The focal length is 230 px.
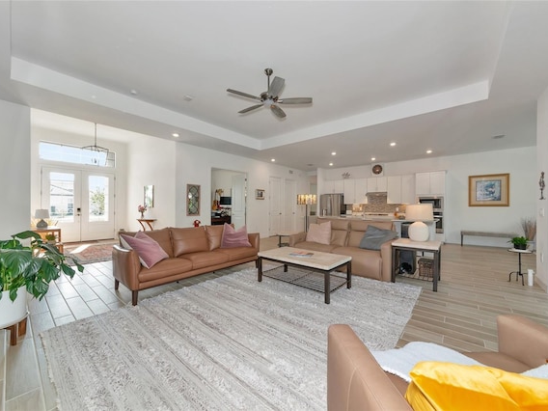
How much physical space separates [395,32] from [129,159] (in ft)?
27.7

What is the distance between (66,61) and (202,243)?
3055 millimetres

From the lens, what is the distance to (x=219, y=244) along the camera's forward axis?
4272 millimetres

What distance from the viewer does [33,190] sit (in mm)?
6683

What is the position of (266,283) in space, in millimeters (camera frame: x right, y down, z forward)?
(-104, 1194, 3587)

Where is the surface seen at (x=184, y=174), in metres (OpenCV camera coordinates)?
(-2.32, -0.82, 6.18)

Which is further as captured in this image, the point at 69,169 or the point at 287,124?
the point at 69,169

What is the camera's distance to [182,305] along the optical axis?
2.85 meters

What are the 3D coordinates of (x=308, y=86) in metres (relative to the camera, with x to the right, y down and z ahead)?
(0.53, -1.83, 3.56)

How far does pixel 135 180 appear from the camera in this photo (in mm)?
7756

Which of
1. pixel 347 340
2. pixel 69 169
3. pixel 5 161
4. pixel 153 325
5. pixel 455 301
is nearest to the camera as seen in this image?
pixel 347 340

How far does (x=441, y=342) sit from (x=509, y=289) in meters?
2.28

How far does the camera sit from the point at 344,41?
2.57 metres

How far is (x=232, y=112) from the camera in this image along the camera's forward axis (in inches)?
182

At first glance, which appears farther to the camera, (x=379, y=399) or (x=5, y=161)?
(x=5, y=161)

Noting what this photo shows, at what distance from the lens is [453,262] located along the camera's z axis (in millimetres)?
4757

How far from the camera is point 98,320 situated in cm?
253

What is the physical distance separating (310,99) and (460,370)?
3052mm

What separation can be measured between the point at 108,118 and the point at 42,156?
4361mm

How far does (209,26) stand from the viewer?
2426 millimetres

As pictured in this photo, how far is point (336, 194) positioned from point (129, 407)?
27.6 feet

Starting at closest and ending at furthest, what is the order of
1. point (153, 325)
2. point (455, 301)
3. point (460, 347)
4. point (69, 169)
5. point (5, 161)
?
point (460, 347)
point (153, 325)
point (455, 301)
point (5, 161)
point (69, 169)

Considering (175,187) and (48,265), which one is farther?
(175,187)
